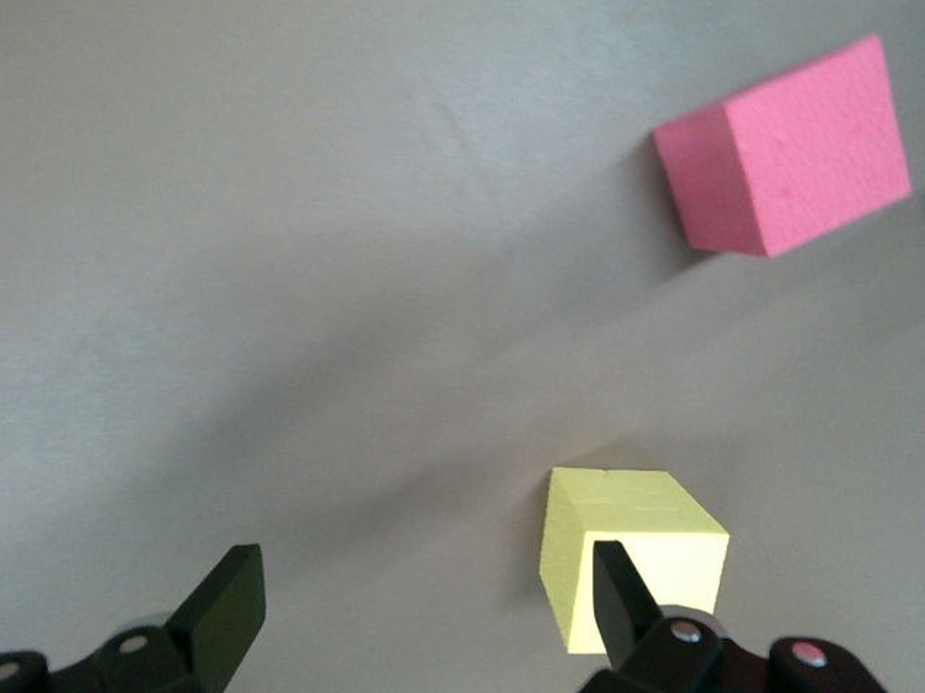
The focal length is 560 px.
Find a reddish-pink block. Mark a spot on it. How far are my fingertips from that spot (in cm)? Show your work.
Where the fingertips would meet: at (429, 552), depth: about 16.4 cm
Reddish-pink block: at (788, 146), depth: about 19.9 cm
Ahead = object depth - fingertip depth = 19.9 - 16.4 = 3.5 cm
Right of the fingertips: about 12.6 cm
Down from the fingertips: about -13.2 cm
Straight-line distance = sqrt(ahead^2 + right^2 + down^2) = sqrt(3.5^2 + 12.6^2 + (-13.2)^2) = 18.6 cm
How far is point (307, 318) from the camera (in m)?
0.254
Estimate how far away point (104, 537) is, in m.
0.268
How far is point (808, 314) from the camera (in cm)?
27.7
